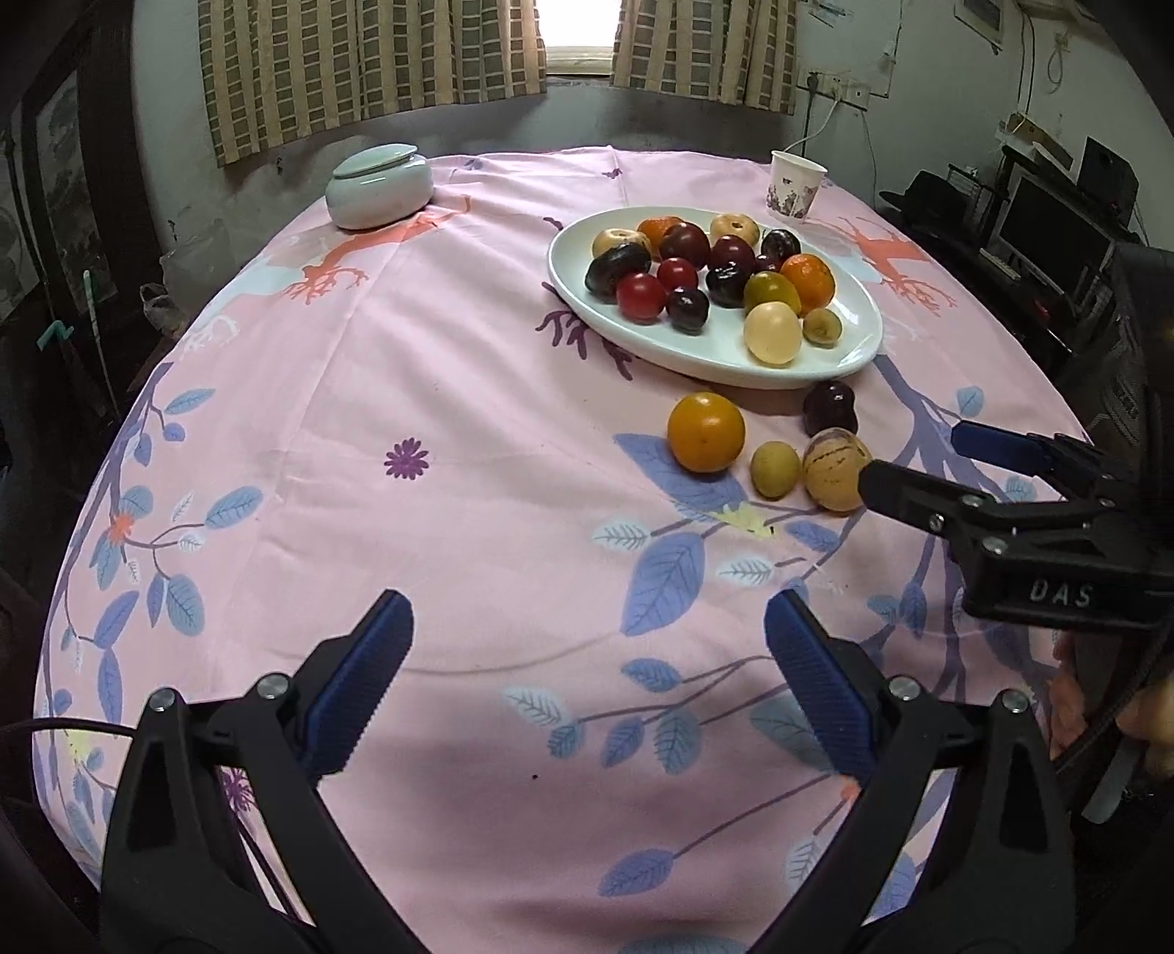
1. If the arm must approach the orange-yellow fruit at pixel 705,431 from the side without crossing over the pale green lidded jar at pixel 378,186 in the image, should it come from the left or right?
right
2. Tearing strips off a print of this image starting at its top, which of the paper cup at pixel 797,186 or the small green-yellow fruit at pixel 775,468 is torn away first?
the paper cup
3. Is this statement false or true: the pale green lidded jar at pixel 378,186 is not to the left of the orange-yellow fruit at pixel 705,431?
false
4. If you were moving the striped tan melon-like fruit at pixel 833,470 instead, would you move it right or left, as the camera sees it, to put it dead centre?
left
